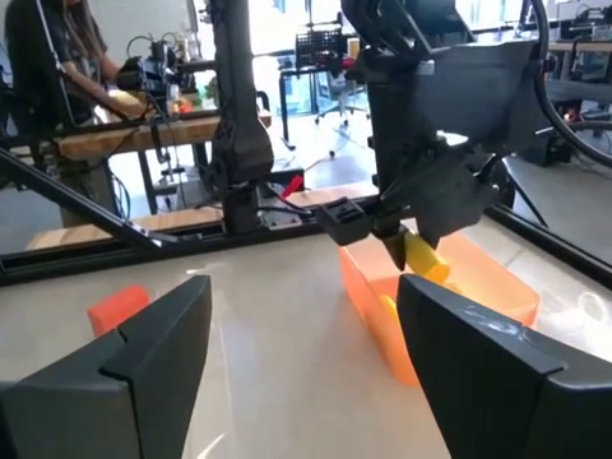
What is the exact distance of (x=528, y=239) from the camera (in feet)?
1.836

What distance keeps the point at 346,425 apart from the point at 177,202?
2312 millimetres

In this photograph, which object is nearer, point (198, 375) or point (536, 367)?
point (536, 367)

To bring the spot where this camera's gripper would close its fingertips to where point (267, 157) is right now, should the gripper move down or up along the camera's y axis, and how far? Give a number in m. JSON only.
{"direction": "up", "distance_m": 0.113}

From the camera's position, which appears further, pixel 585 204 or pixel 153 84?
pixel 585 204

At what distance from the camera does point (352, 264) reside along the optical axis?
0.413 m

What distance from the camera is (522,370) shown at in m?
0.068

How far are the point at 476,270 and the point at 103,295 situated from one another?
16.76 inches

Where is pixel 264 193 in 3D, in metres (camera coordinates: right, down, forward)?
(-0.068, -0.059, 0.664)

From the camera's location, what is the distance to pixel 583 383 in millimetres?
61

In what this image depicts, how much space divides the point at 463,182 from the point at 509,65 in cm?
9.4

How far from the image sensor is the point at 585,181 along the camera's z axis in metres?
2.828

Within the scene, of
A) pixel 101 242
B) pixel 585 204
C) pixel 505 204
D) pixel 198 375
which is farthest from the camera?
pixel 585 204

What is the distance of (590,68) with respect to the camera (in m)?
3.298

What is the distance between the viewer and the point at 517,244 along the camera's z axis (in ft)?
1.809

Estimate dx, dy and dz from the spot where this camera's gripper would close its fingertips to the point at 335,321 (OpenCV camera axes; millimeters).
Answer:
(28, 77, 321)

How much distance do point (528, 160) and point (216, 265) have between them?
3314 mm

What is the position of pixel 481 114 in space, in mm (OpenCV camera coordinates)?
(122, -81, 298)

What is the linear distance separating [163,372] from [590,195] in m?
3.124

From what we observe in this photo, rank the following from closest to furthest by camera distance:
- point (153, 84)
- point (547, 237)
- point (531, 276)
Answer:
point (531, 276) < point (547, 237) < point (153, 84)

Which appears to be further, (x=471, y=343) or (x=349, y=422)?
(x=349, y=422)

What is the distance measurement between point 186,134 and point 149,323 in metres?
1.496

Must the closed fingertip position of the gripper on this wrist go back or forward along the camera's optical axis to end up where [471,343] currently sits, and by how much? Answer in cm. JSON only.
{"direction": "back", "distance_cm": 2.9}

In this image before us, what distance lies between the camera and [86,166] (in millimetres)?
1492

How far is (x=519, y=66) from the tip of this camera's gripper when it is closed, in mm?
246

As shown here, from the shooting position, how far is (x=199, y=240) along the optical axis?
57.8 cm

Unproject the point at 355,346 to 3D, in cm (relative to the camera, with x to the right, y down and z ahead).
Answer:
(4.6, 11.0, 39.9)
